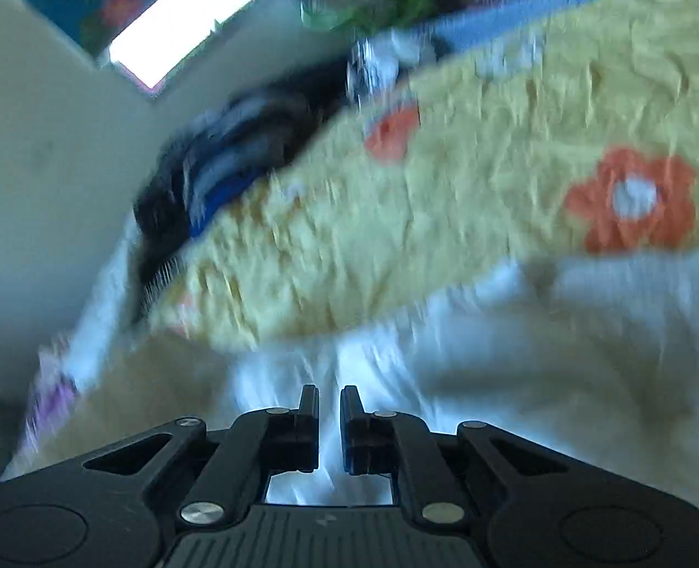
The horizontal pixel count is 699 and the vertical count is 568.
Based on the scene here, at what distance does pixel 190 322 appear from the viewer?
0.52 metres

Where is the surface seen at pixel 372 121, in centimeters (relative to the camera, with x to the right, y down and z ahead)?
(3.4, -22.8, 54.3)

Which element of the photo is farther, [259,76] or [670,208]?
[259,76]

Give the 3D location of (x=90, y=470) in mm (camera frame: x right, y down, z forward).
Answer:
(-46, 33, 57)

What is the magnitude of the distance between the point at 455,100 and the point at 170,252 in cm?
73.0

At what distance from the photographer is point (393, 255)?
0.33m

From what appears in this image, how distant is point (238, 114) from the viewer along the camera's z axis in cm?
71.7

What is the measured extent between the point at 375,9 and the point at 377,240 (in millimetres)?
1832

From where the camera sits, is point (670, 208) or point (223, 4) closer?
point (670, 208)

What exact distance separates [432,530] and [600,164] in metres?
0.27

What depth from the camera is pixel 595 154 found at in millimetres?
241

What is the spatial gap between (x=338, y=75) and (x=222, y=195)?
0.40 m

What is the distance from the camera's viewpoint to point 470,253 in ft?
0.91

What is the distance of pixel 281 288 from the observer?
41.8cm

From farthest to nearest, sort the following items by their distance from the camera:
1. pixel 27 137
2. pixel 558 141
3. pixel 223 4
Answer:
pixel 223 4 → pixel 27 137 → pixel 558 141

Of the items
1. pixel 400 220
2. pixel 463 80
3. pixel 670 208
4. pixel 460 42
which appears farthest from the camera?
pixel 460 42

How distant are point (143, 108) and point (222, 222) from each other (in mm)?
1586

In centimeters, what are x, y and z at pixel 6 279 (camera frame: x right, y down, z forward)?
(-171.7, -4.4, 152.6)

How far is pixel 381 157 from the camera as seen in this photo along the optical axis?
0.44 m

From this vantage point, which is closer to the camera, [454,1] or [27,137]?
[27,137]

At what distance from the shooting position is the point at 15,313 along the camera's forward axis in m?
1.58

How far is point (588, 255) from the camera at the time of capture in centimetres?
21.0

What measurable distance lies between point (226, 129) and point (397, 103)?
32.0 cm
